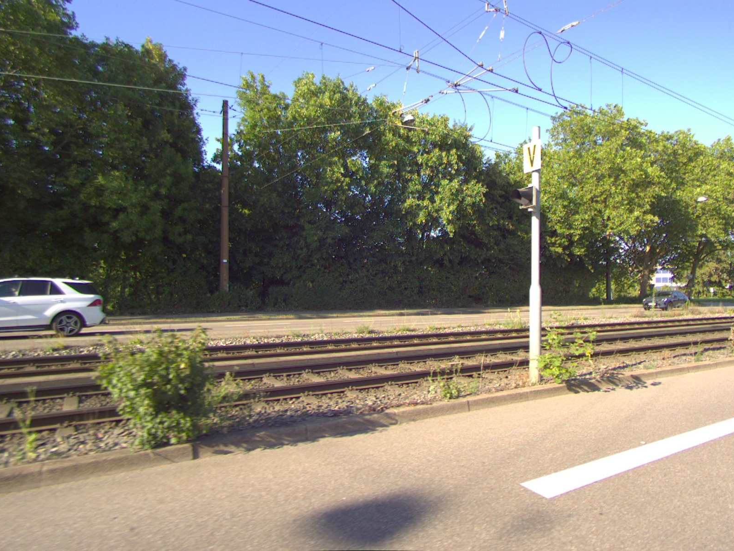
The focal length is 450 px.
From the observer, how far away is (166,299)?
79.4 feet

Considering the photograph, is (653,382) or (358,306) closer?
(653,382)

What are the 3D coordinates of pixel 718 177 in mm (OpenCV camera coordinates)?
(34976, -9301, 44962)

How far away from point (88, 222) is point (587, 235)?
40403 mm

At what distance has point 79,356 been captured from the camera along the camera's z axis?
857 cm

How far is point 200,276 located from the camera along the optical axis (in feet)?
83.0

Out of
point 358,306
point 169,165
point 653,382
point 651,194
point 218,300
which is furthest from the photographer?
point 651,194

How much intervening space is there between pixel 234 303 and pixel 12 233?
10.6 m

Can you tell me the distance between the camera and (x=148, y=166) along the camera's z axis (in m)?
22.6

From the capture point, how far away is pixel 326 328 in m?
15.0

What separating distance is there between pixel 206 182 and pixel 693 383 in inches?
983

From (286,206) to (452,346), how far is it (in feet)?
67.8

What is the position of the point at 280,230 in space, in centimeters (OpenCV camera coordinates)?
(-587, -289, 3051)

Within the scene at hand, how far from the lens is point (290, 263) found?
2841 cm

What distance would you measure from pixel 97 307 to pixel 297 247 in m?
15.4

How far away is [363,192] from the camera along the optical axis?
34.6 metres

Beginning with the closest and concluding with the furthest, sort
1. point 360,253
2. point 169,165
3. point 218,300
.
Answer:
point 169,165 → point 218,300 → point 360,253

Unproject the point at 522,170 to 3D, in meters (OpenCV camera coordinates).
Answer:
(2.33, -1.52, 6.78)

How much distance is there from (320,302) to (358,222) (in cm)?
654

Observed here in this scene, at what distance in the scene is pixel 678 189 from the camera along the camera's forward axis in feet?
140

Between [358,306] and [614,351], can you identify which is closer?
[614,351]

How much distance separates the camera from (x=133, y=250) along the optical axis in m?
23.4

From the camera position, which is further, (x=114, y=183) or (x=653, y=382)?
(x=114, y=183)
